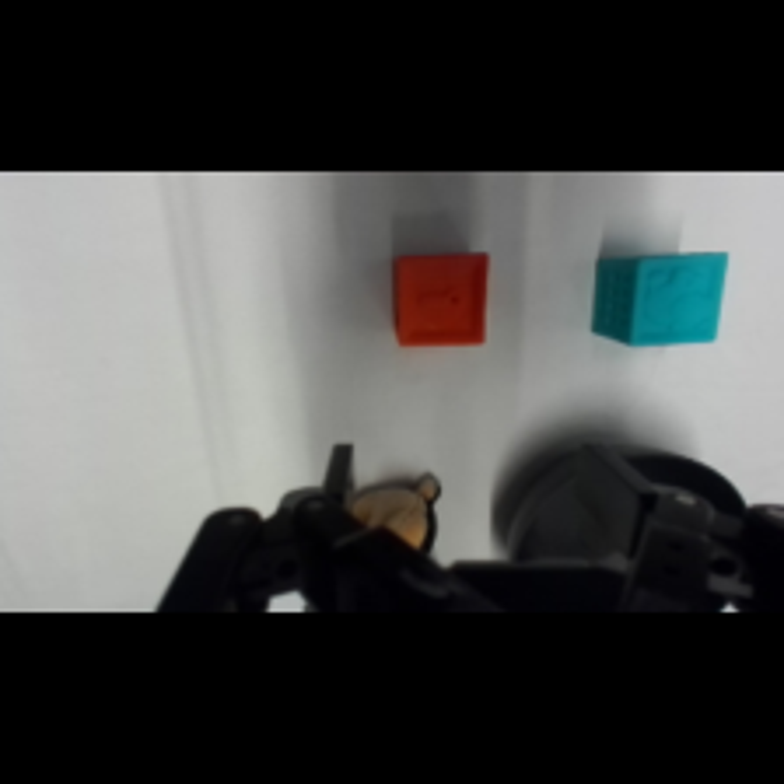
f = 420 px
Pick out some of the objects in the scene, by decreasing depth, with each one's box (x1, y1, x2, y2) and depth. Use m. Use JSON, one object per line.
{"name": "brown bear-shaped object", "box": [350, 476, 441, 553], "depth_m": 0.314}
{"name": "teal cube block", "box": [592, 252, 728, 346], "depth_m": 0.269}
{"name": "red cube block", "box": [396, 256, 490, 346], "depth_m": 0.268}

